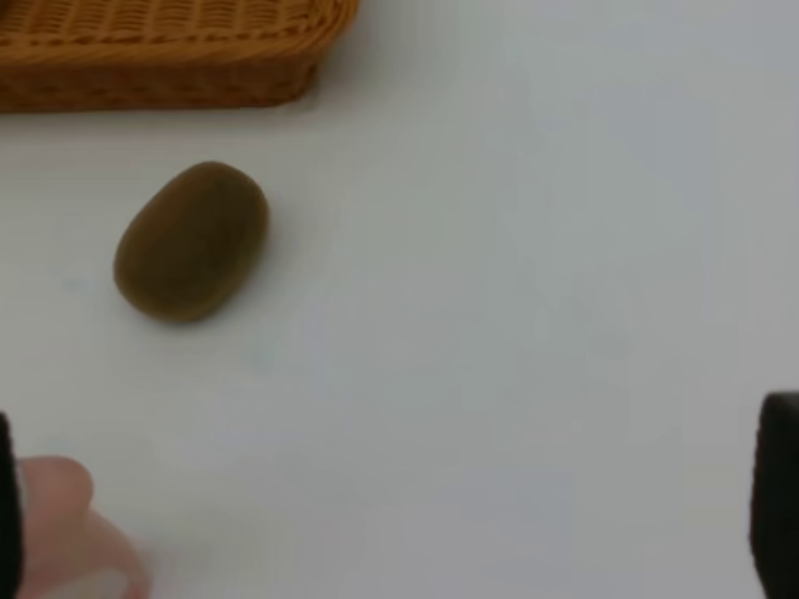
> Cutting the print down the middle and keeping only the left piece, would you still have most of the pink bottle at (80, 556)?
Options: no | yes
yes
> To get the brown kiwi more centred, should the arm rotate the camera a bit right?
Options: yes | no
no
> Swinging the camera to the left, is the brown kiwi lost from view earlier or later than the middle of the current shot?
Options: later | earlier
later
